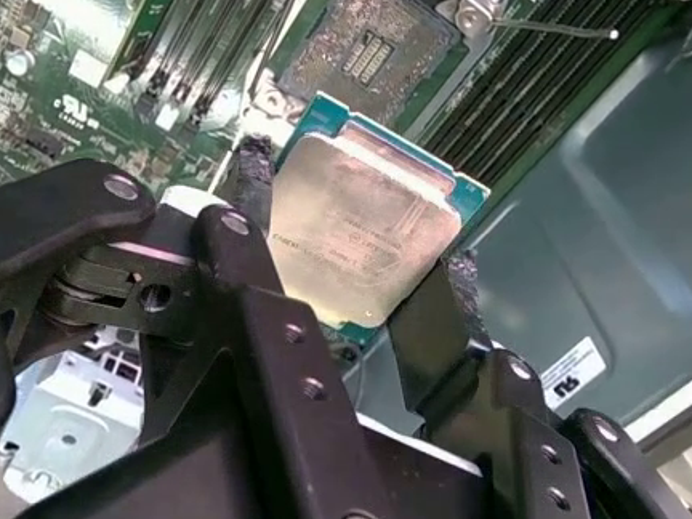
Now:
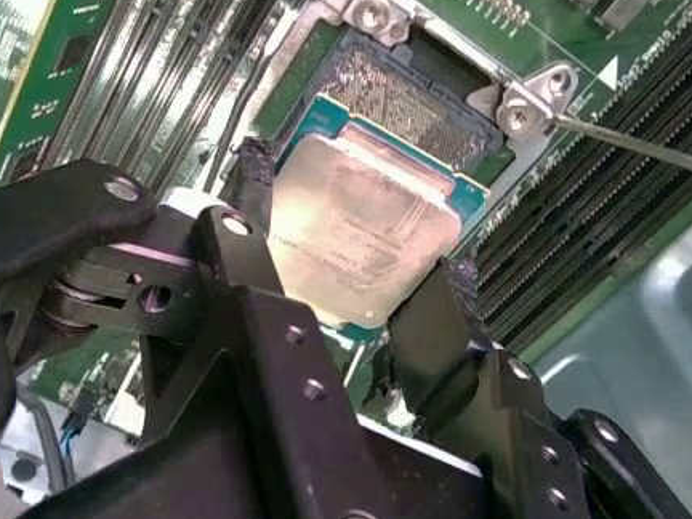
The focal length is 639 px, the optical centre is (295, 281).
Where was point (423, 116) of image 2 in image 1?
[406, 20]
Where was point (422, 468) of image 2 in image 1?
on the gripper
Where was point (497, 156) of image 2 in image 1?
[457, 49]
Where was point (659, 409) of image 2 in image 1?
[565, 219]
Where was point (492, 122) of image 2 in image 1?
[453, 24]
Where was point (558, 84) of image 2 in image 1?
out of view
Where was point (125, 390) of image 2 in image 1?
hidden
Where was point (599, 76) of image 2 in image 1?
out of view
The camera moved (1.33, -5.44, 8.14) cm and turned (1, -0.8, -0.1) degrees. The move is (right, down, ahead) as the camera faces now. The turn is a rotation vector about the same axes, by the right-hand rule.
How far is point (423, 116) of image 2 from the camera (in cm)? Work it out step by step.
Same point in image 1: (406, 20)
Lens distortion: small
With the camera's turn undone = (406, 20) rotated by (-1, 0.8, 0.1) degrees = (415, 32)
Parallax in y = 32 - 116 = -84 px
Pixels from centre = 32 - 281 = -249 px
Depth = (focal length * move down - pixels from centre * move ahead) / parallax = (639 * (-5.44) - (-249) * 8.14) / (-84) = (-3476.16 - (-2026.86)) / (-84) = -1449.3 / (-84) = 17.3 cm
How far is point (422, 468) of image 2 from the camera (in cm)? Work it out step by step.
Same point in image 1: it moves with the camera, so can't triangulate
Estimated depth ≈ 8.7 cm
